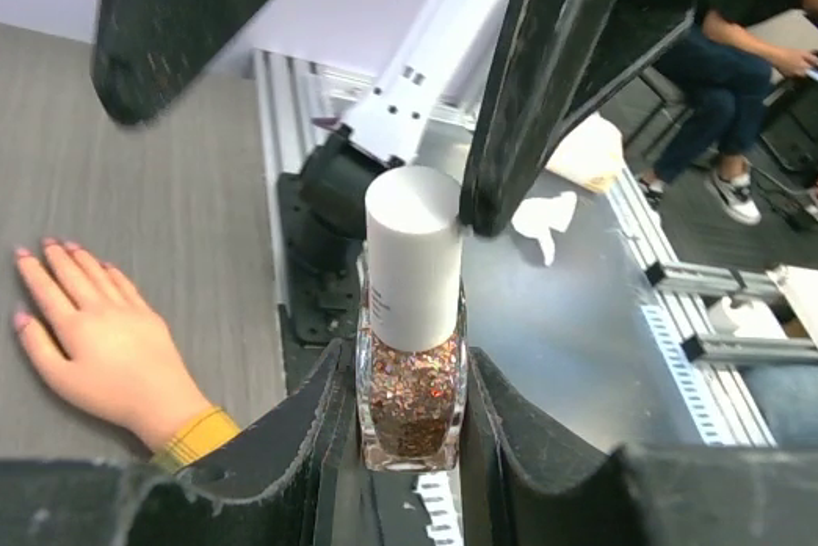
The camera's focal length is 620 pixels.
- In the image, going from the white cap at (414, 259) to the glitter nail polish bottle, is the direction up or down?
[1] down [2] up
- [1]
- Can you confirm whether the white cap at (414, 259) is narrower than 3 cm?
[1] No [2] Yes
- [2]
